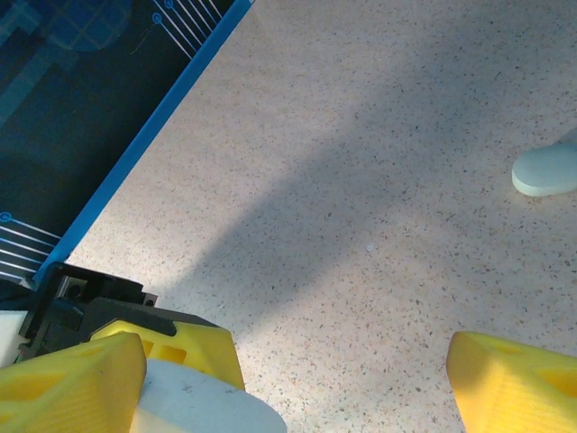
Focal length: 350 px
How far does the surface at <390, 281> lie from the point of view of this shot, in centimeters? about 34.5 centimeters
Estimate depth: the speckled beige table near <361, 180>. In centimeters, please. about 40.8 centimeters
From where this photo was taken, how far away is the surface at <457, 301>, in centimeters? about 31.2 centimeters
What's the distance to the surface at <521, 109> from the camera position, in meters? about 0.359 meters
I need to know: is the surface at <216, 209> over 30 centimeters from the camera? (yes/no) yes
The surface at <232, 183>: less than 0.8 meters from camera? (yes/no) yes
